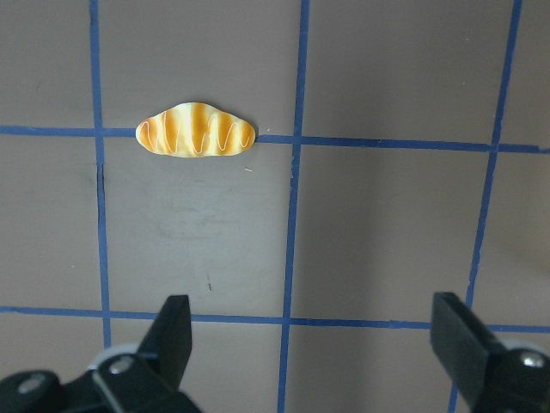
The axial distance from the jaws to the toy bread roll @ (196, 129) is 29.8 cm.
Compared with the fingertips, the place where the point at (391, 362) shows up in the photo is lower.
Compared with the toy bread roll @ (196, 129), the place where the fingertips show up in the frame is lower.
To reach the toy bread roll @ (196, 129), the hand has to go left.
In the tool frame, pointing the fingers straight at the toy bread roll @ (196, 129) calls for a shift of 11.2 cm to the left and 6.1 cm up.
